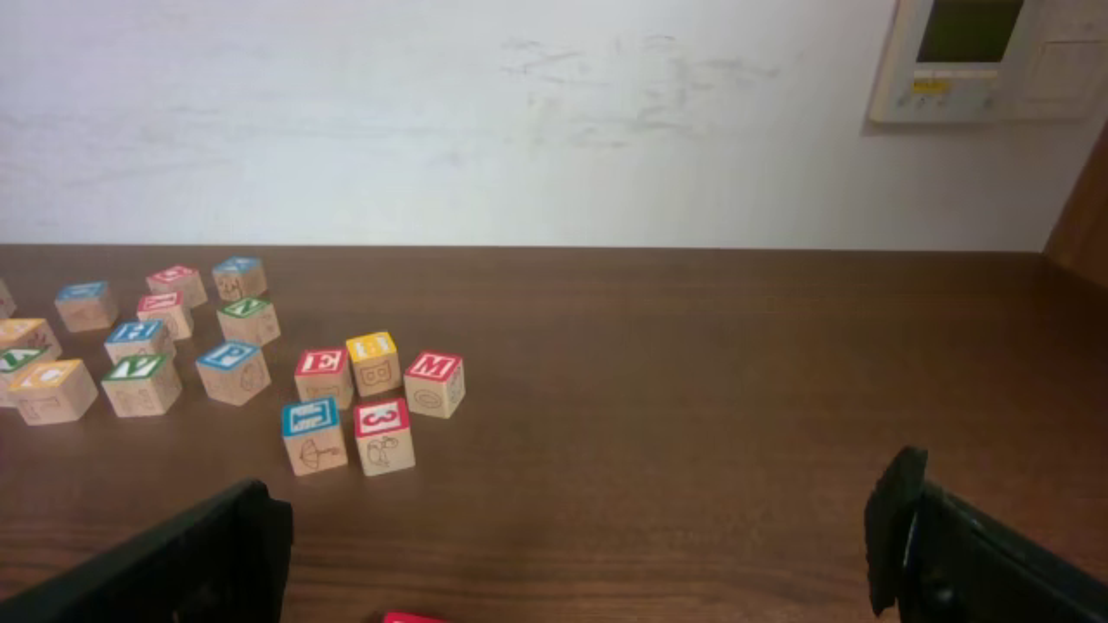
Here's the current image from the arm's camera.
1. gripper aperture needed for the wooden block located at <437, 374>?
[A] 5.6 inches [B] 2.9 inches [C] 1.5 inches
C
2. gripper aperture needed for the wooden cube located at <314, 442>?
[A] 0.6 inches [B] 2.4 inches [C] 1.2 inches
C
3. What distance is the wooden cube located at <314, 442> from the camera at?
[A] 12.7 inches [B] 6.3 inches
A
